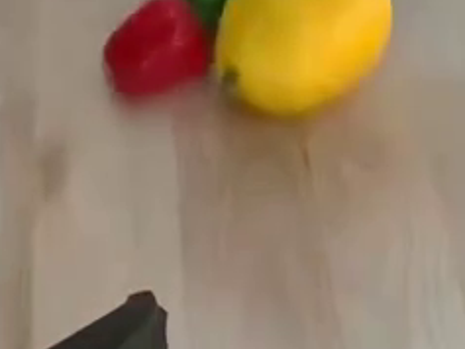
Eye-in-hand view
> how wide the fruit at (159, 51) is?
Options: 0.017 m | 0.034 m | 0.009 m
0.034 m
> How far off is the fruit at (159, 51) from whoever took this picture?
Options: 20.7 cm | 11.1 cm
20.7 cm
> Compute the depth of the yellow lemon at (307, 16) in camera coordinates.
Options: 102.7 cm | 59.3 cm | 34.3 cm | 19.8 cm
19.8 cm
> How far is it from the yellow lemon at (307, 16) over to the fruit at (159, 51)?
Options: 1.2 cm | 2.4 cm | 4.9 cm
4.9 cm
